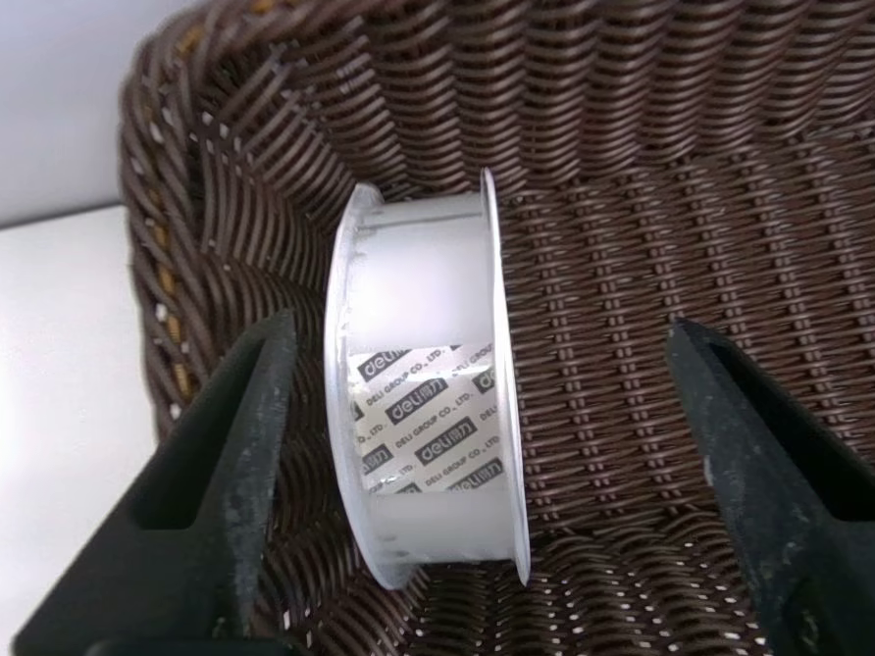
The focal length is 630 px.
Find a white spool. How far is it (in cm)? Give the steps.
Position in the image: (420, 408)
Edges: (327, 392), (512, 375)
Size in the image = √((512 − 327)² + (392 − 375)²) = 186 px
Physical size ≈ 3.8 cm
Distance = focal length × physical size / size in the image = 630 × 3.8 / 186 = 12.9 cm
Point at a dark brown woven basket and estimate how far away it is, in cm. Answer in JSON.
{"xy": [769, 160], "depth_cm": 23.1}
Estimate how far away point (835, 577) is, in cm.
7.6
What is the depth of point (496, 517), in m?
0.136
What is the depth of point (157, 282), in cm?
14.5
